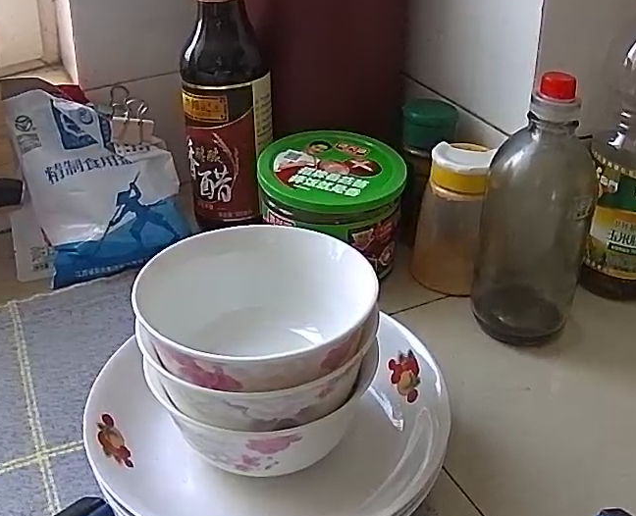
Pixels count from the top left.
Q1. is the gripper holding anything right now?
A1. no, nothing that i can see

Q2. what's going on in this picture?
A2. a stack of white floral bowls sits on some plates on a kitchen counter, with bottles, jars and seasoning packets behind it.

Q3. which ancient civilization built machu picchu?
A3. the inca

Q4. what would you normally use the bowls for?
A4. serving or eating food

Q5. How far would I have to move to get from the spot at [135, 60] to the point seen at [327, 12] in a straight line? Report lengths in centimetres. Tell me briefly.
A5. Best guess: 17.4 centimetres.

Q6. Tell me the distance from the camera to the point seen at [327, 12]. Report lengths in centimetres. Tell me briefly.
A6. 52.2 centimetres or so.

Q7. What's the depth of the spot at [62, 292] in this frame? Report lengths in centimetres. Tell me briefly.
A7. Approximately 51.5 centimetres.

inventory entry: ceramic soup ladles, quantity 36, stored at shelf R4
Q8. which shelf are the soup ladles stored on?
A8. the soup ladles are stored on shelf R4.

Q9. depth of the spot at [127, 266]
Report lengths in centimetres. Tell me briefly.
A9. Roughly 53.2 centimetres from the viewpoint.

